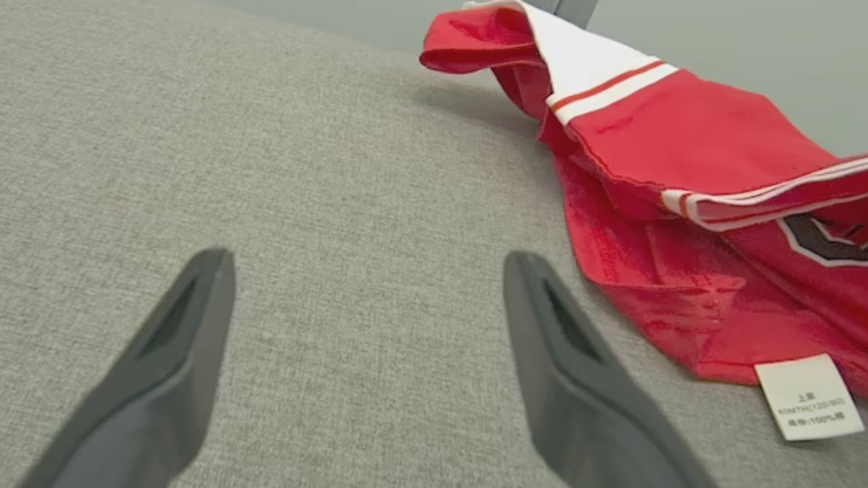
**Does the white rectangular care label measure wider than 0.01m across? (Y/N)**
Y

